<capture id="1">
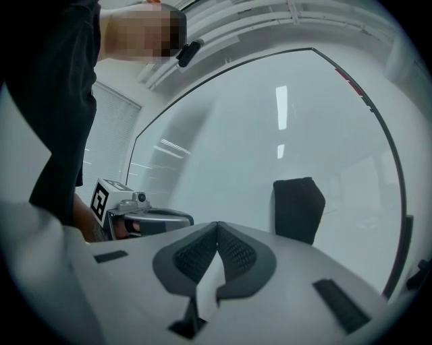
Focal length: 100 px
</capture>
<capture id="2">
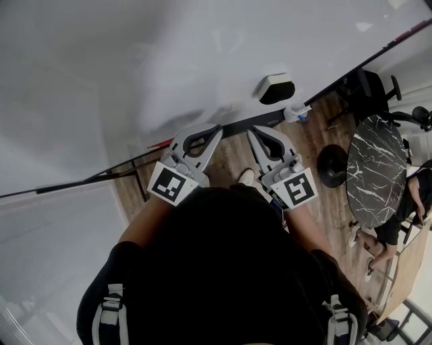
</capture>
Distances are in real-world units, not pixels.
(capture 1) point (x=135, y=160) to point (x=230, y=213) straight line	28.5 inches.
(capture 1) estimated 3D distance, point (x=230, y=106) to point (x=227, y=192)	9.0 inches.
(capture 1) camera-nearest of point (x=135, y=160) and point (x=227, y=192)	Point (x=227, y=192).
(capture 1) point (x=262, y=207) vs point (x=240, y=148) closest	Point (x=262, y=207).
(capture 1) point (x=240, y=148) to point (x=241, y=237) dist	6.9 inches.
